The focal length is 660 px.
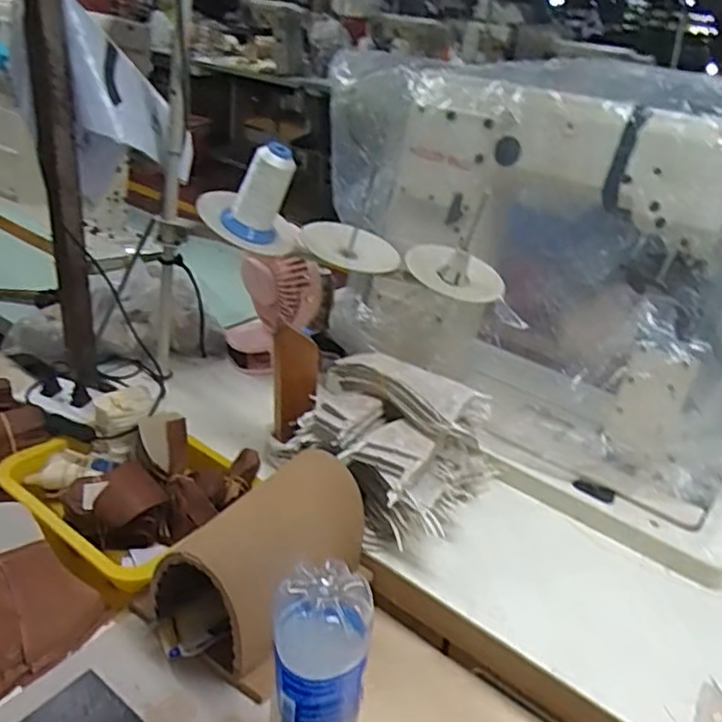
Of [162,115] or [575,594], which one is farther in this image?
[162,115]

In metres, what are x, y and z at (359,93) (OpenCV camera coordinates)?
(-0.002, -0.377, 0.927)

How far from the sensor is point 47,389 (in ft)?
2.772

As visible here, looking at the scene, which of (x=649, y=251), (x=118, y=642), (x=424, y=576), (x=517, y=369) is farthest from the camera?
(x=517, y=369)

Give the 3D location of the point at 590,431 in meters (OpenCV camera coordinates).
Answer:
(0.296, 0.091, 0.847)

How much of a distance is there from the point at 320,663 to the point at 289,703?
4.2 centimetres

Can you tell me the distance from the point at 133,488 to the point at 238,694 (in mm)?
229

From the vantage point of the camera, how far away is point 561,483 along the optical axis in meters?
0.781

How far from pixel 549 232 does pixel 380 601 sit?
478 millimetres

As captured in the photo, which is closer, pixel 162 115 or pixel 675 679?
pixel 675 679

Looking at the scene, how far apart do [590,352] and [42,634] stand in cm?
63.7

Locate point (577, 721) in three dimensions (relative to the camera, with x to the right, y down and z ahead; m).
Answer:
(0.185, 0.309, 0.563)

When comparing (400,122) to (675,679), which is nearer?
(675,679)

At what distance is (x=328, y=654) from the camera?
408 millimetres

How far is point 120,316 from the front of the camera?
0.940 meters

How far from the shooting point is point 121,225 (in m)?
1.317

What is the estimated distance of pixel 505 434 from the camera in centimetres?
81.6

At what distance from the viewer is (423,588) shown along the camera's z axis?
65.2cm

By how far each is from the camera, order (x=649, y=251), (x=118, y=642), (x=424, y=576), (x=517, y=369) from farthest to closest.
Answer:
(x=517, y=369)
(x=649, y=251)
(x=424, y=576)
(x=118, y=642)

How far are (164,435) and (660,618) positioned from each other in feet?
1.870

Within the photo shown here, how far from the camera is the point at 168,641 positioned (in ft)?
1.927

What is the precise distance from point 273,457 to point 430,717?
12.81 inches

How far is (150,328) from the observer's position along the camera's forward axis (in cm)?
96.0
